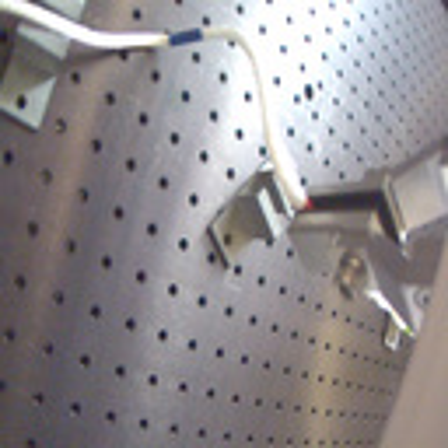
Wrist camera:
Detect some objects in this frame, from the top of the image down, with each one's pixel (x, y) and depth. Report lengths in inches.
1. metal bracket: [29, 82], 7.3 in
2. metal bracket: [257, 208], 10.1 in

